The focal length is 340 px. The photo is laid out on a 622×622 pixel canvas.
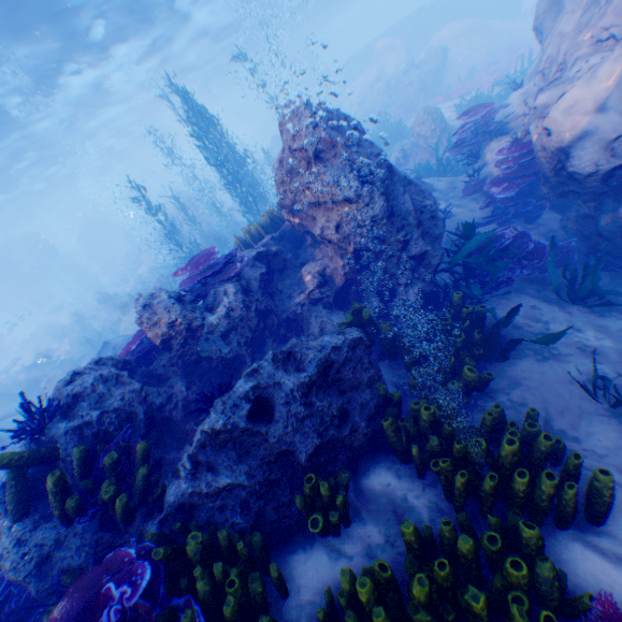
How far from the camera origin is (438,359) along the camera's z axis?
517 cm

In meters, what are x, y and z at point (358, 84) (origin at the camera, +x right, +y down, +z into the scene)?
(4.79, -23.26, 34.85)

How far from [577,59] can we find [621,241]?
197 inches

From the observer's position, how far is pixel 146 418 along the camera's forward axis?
15.7ft

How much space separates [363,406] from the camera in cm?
426

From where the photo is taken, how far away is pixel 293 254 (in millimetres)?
7938

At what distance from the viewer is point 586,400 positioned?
4.54m

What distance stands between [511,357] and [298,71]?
5026cm

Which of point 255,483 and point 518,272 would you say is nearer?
point 255,483

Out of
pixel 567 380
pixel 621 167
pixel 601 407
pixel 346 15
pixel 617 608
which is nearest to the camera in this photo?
pixel 617 608

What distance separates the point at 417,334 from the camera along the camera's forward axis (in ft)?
18.9

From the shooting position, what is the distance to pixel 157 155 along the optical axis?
67048mm

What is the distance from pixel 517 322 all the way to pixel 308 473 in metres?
4.47

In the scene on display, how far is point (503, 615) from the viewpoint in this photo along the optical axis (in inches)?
110

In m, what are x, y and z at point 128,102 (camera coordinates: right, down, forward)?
(-15.71, -17.90, 28.64)

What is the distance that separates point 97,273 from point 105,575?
135 ft

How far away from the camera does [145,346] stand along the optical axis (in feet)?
19.8

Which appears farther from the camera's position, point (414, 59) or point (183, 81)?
point (183, 81)

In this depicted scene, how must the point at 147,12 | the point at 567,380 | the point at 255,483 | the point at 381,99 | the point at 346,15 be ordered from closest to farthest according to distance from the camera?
the point at 255,483 → the point at 567,380 → the point at 147,12 → the point at 381,99 → the point at 346,15

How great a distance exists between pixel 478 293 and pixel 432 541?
3.98m

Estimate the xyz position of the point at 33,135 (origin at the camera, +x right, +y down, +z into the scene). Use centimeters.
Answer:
(-1932, -1219, 2310)

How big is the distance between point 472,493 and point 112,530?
391cm

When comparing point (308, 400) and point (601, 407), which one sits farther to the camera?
point (601, 407)
